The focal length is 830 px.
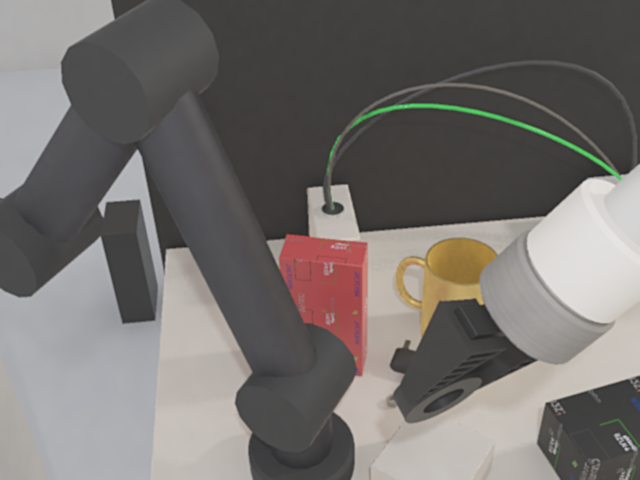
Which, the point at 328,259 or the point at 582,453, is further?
the point at 328,259

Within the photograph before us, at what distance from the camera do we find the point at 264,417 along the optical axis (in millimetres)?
735

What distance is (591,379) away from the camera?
90.9cm

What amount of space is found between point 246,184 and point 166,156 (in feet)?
1.453

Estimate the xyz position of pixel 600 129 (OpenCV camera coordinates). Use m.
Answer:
(0.359, -0.142, 1.065)

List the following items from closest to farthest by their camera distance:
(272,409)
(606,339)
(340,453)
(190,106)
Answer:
1. (190,106)
2. (272,409)
3. (340,453)
4. (606,339)

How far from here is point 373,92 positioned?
0.999 metres

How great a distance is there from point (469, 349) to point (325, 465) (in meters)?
0.358

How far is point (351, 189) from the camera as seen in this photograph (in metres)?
1.085

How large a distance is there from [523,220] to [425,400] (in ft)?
2.076

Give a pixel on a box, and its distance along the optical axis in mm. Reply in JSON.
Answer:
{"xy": [330, 287], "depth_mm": 846}

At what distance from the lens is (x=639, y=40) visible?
0.991 metres

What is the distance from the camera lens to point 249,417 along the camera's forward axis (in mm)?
747

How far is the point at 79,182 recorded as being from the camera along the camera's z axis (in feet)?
2.153

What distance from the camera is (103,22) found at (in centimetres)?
340.6

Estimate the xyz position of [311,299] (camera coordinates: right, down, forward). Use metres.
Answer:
(-0.009, 0.062, 0.861)

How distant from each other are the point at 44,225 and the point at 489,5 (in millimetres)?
554

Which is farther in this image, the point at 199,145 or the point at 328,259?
the point at 328,259
